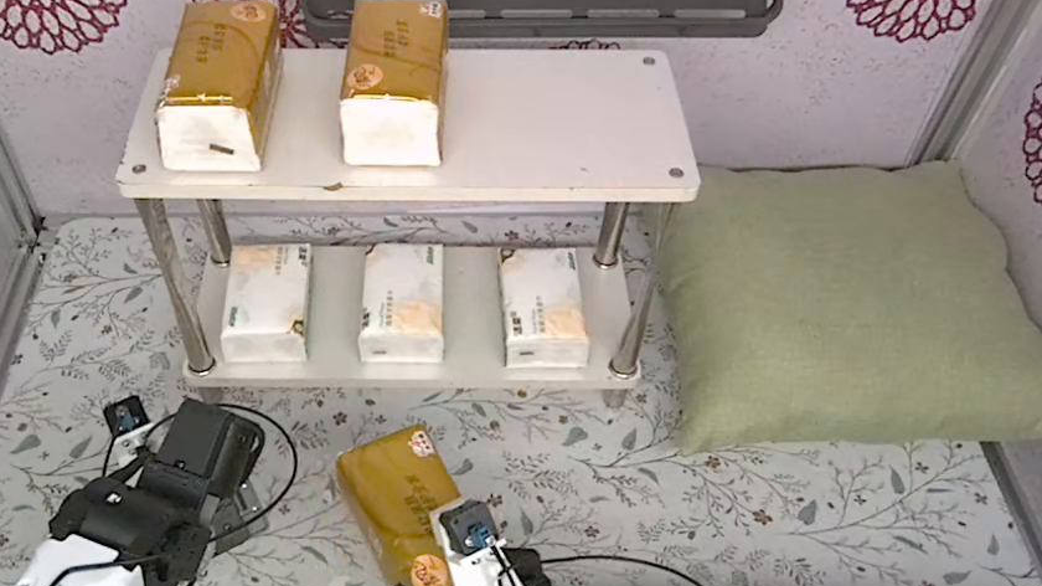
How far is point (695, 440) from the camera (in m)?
0.95
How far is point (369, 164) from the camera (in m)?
0.79
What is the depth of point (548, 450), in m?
1.02
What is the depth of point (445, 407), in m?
1.05
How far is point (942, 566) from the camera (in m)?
0.93
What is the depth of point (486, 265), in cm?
106.2
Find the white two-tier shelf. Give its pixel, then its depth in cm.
(505, 263), 103.9 cm
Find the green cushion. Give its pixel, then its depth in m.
(881, 304), 0.974 m
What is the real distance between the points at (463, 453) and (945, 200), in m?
0.68
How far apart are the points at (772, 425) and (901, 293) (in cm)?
20.7
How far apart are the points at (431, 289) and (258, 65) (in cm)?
32.8
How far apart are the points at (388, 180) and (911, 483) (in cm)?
65.9
